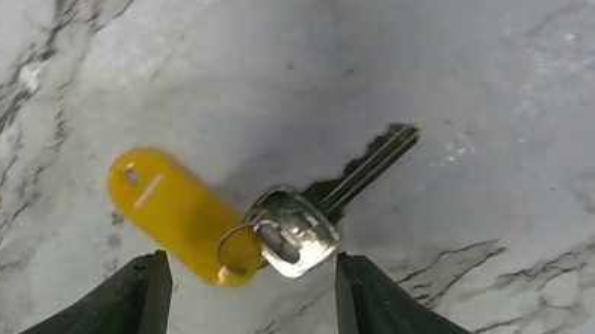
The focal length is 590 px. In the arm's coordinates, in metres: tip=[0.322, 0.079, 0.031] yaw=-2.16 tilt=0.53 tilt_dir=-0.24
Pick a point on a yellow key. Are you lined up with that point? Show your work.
Yellow key: pixel (153, 189)
Going straight down, the gripper lands at: (261, 249)
Gap right in the picture ≈ -0.030 m
Gap up in the picture ≈ 0.016 m
Picture right, in the arm's axes = (cos(yaw), sin(yaw)) = (cos(-2.16), sin(-2.16)) = (-0.556, -0.831)
Picture up, in the arm's axes = (-sin(yaw), cos(yaw)) = (0.831, -0.556)
Move = gap right · picture right + gap up · picture up = -0.030 · (-0.556, -0.831) + 0.016 · (0.831, -0.556) = (0.030, 0.016) m
New position = tip + move = (0.322, 0.079) + (0.030, 0.016) = (0.352, 0.095) m
Length of the move = √(0.030² + 0.016²) = 0.034 m
Lined up (within 0.02 m)? 0.034 ≥ 0.02, so no
